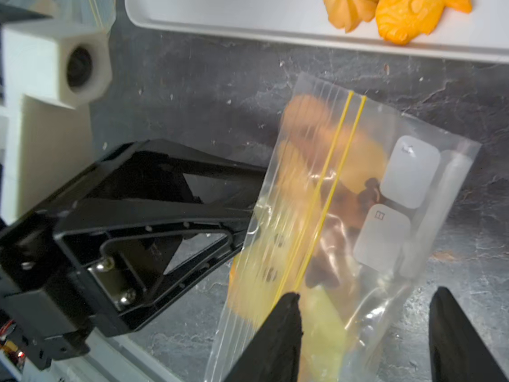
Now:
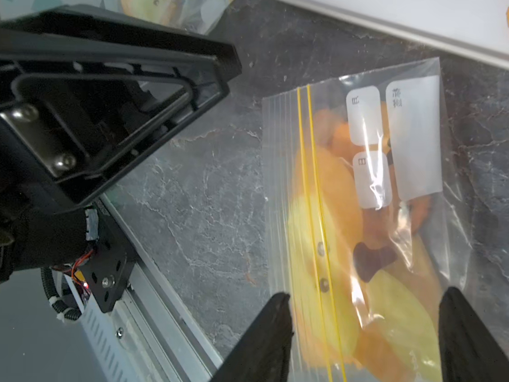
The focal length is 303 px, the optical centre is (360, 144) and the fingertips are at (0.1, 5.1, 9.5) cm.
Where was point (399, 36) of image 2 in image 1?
[254, 38]
